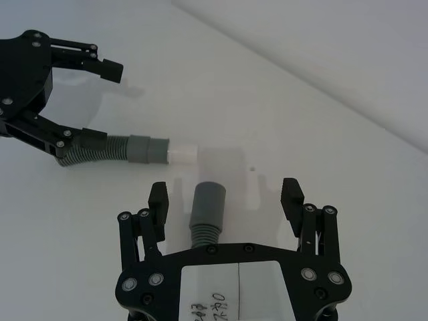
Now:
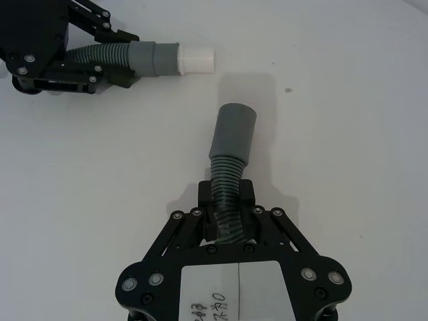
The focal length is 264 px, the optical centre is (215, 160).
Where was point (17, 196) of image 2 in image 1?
[14, 269]
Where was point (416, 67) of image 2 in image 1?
[338, 165]
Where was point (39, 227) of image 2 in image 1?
[33, 298]
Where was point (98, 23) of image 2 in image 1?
moved
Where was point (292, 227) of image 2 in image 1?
hidden
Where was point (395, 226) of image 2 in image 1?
hidden
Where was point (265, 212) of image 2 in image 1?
hidden
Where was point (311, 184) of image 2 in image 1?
hidden
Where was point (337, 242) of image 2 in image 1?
hidden
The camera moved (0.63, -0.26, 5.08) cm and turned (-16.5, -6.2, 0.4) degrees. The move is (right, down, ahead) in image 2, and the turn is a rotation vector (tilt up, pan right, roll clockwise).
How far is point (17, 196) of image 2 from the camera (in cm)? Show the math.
Same point in image 1: (14, 269)
Lens distortion: small
Corrected for the turn = (14, 269) rotated by (16.5, 6.2, -0.4) degrees = (68, 184)
Disparity in x = 68 − 17 = 51 px
Pixels from centre = 68 − 215 = -147 px
Depth = (focal length × move right − pixels from centre × move ahead) ÷ disparity = (264 × 0.63 − (-147) × 5.08) ÷ 51 = (166.32 − (-746.76)) ÷ 51 = 913.08 ÷ 51 = 17.9 cm
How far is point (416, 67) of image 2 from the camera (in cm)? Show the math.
Same point in image 1: (338, 165)
Lens distortion: small
Corrected for the turn = (338, 165) rotated by (16.5, 6.2, -0.4) degrees = (380, 84)
Disparity in x = 380 − 416 = -36 px
Pixels from centre = 380 − 215 = 165 px
Depth = (focal length × move right − pixels from centre × move ahead) ÷ disparity = (264 × 0.63 − 165 × 5.08) ÷ (-36) = (166.32 − 838.2) ÷ (-36) = -671.88 ÷ (-36) = 18.7 cm
